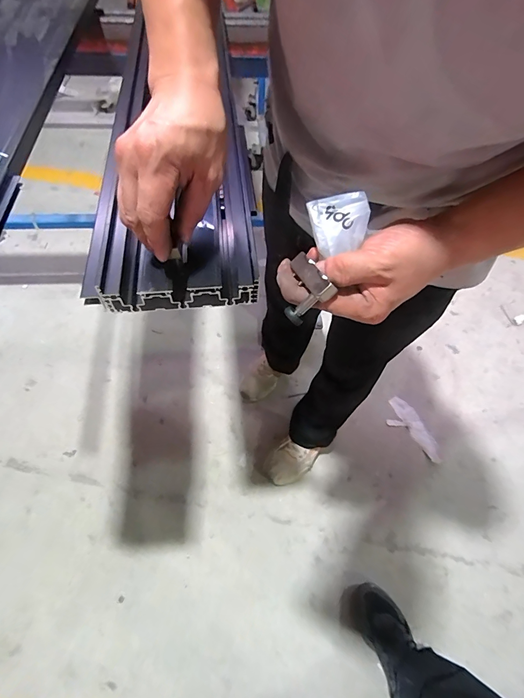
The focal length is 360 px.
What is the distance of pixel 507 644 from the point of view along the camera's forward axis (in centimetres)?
90.3

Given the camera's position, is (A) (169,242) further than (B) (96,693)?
No

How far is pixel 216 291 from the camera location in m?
0.34

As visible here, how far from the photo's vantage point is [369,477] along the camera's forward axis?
3.661 feet

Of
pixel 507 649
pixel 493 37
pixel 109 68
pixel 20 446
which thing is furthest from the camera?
pixel 20 446

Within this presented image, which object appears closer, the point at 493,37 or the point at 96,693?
the point at 493,37

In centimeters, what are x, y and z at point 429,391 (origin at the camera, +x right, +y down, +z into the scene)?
(59.2, 14.7, 128.1)

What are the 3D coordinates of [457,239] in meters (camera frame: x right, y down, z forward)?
(0.159, -0.089, 0.291)

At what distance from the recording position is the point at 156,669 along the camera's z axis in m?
0.87

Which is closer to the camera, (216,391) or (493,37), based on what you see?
(493,37)

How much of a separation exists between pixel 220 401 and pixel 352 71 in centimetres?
107.6

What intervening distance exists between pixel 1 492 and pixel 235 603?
2.439 feet

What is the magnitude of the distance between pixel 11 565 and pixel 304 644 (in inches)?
30.57

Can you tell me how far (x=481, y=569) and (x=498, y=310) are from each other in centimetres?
98.3

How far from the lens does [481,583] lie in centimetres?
99.3

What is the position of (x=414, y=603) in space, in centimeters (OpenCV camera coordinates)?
(41.2, 68.8, 99.2)

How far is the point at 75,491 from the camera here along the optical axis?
1.07 meters

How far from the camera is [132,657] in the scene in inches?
34.34

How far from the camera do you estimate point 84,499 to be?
1.06m

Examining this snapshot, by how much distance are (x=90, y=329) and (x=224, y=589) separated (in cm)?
99.6

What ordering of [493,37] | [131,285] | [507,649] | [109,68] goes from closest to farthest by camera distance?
1. [493,37]
2. [131,285]
3. [109,68]
4. [507,649]

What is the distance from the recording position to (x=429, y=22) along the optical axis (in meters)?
0.20

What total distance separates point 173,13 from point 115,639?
117.7cm
